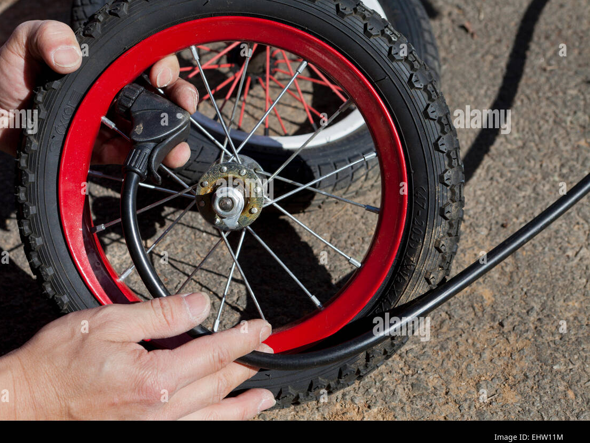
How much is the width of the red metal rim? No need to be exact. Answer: About 25 cm.
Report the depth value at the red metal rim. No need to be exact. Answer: About 62 cm.
